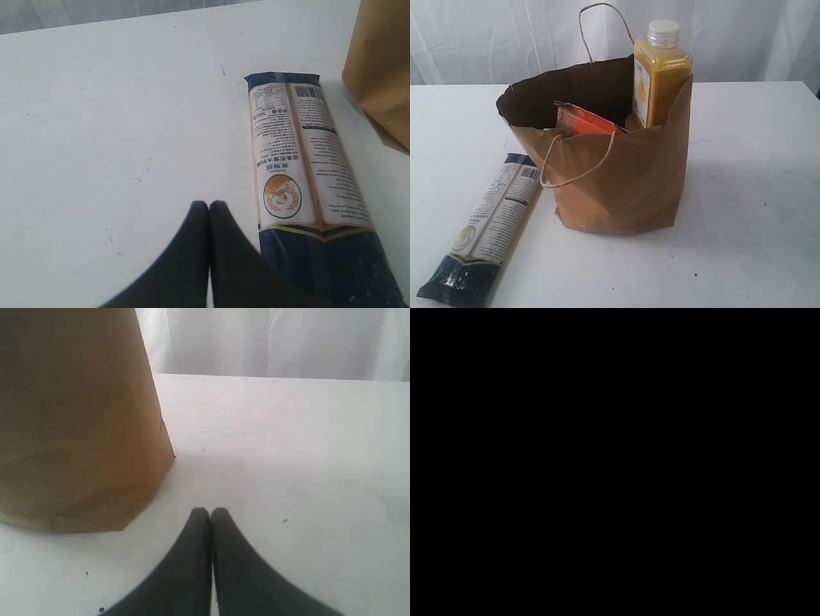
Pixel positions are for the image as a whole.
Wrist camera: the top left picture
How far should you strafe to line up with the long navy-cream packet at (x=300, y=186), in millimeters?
80mm to the right
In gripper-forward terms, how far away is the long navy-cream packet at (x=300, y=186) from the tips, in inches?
5.4in
